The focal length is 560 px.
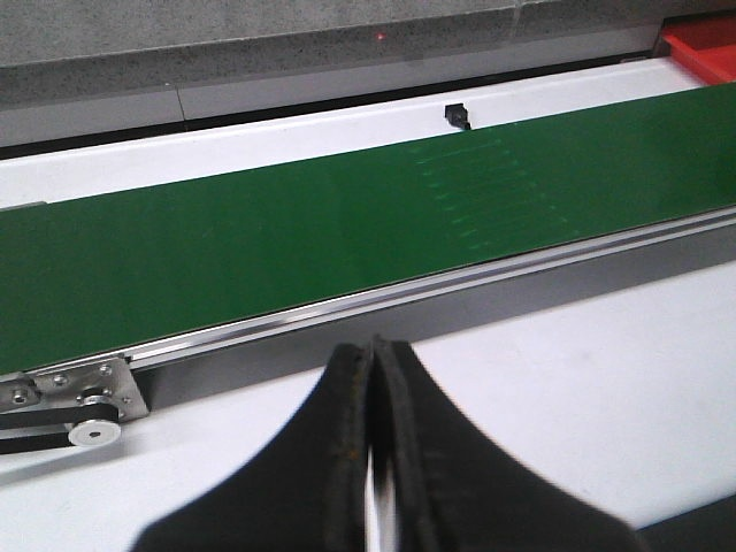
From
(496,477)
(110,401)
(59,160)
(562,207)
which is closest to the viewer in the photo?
(496,477)

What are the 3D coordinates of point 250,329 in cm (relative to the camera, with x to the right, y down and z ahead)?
(-7.4, 4.9, 35.2)

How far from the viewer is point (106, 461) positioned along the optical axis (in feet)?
1.162

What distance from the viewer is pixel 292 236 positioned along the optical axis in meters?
0.397

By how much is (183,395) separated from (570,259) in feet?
0.937

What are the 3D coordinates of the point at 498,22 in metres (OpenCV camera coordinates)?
(0.141, -0.249, 0.619)

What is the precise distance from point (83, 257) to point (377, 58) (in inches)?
14.50

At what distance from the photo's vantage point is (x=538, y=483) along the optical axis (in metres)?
0.068

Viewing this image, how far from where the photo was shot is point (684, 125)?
0.492m

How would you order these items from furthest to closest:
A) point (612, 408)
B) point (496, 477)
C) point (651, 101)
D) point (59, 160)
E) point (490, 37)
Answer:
point (490, 37), point (59, 160), point (651, 101), point (612, 408), point (496, 477)

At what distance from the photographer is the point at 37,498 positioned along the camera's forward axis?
13.31 inches

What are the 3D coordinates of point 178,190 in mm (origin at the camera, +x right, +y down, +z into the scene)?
(-145, -46, 432)

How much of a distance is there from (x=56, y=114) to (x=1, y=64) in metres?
0.065

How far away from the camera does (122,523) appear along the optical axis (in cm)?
32.9

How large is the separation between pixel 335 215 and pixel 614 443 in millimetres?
239

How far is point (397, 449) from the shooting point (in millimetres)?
81

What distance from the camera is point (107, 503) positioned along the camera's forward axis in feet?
1.105

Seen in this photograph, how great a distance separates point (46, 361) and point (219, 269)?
11.1cm

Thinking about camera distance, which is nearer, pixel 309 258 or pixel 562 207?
pixel 309 258

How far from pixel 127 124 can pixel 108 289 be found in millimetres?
291

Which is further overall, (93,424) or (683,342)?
(683,342)

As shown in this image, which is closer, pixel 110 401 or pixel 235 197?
pixel 110 401

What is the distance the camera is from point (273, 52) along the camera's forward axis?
0.569 m
